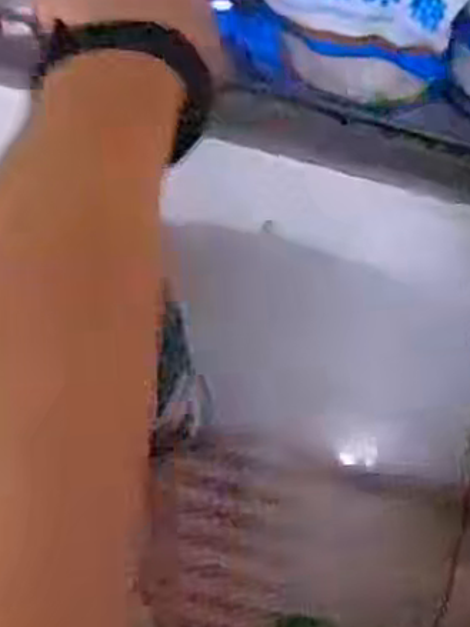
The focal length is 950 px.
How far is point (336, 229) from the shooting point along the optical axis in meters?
0.868

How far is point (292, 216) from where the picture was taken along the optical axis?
0.869 m

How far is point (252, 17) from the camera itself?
22.74 inches

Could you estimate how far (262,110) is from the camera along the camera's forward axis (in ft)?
2.047

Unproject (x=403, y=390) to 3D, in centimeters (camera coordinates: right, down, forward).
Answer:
(16.0, 7.3, 88.9)

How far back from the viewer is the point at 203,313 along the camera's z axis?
896 mm

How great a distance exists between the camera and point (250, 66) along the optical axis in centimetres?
59.4

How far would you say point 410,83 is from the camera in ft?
1.880

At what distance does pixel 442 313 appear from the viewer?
34.06 inches

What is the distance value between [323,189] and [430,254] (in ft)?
0.379

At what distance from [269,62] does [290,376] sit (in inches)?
15.18

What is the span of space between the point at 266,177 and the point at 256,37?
0.285 metres

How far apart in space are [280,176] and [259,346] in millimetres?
163

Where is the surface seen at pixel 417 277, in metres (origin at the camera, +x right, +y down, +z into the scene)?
(0.170, -0.033, 0.864)

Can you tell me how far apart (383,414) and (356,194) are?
0.692 feet

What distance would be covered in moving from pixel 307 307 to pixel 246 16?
0.367m

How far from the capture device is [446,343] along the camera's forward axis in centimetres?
87.0

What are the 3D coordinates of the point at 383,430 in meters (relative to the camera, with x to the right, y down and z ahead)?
(0.143, 0.112, 0.901)
